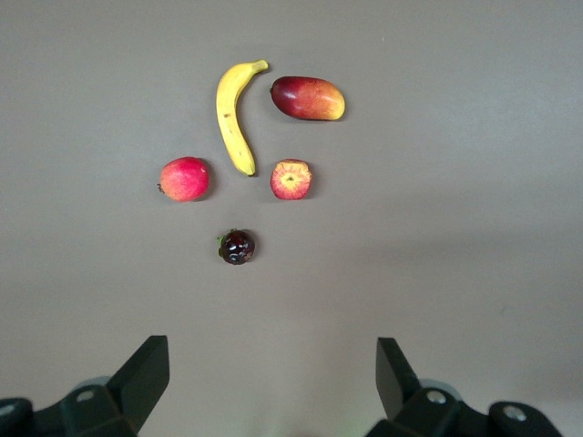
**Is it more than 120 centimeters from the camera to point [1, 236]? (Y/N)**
N

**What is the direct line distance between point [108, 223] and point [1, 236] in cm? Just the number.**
21.5

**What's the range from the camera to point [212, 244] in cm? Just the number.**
65.5

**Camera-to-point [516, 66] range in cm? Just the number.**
57.8

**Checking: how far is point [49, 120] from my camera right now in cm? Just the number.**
63.0

